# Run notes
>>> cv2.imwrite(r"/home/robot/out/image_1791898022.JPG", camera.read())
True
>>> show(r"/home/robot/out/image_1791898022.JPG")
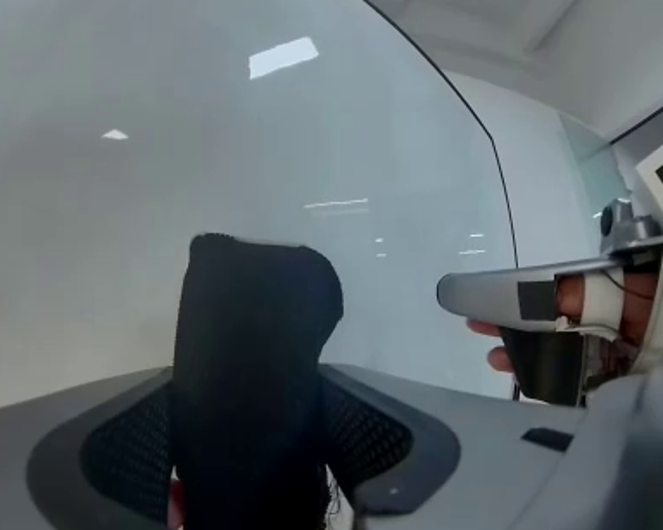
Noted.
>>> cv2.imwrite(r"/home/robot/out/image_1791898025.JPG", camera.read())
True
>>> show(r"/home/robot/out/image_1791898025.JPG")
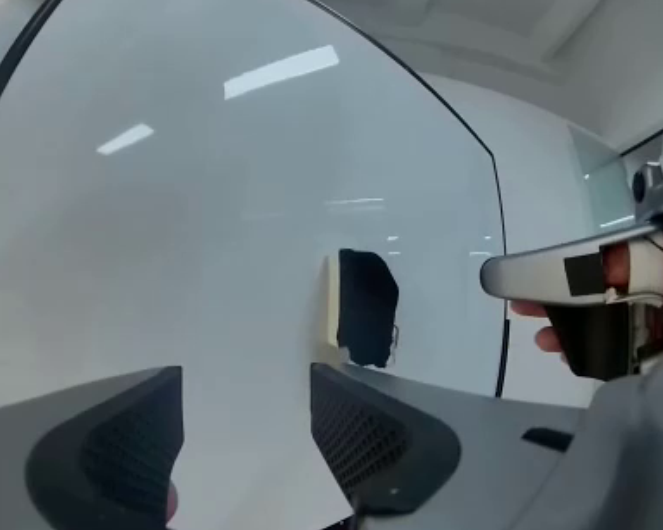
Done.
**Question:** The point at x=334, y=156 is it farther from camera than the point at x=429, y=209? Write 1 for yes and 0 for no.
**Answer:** 0

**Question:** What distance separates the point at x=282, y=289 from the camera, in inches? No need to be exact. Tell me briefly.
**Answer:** That's 11 in.

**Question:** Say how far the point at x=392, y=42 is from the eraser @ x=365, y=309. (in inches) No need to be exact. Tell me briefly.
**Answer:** I get 83 in.

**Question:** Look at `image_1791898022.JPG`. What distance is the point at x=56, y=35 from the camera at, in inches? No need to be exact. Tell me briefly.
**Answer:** Close to 2 in.

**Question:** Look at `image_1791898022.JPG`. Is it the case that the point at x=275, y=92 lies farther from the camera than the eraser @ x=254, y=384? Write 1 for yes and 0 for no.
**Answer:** 1

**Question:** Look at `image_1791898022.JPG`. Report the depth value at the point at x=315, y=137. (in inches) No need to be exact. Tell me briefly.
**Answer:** Its depth is about 8 in.

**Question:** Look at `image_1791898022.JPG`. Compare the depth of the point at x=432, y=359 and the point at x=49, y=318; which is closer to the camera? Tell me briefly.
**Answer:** The point at x=49, y=318 is in front.

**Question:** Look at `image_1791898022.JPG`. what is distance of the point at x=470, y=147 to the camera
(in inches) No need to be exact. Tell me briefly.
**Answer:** Roughly 21 in from the viewpoint.

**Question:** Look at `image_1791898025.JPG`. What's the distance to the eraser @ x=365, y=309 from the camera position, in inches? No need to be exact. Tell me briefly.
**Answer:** That's 12 in.

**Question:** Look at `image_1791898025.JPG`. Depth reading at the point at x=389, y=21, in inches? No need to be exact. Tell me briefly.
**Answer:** 62 in or so.

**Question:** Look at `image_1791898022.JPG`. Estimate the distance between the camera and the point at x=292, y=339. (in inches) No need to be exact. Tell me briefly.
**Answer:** About 4 in from the camera.

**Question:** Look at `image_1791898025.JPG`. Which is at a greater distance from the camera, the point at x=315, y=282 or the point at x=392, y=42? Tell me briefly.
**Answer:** It would be the point at x=392, y=42.

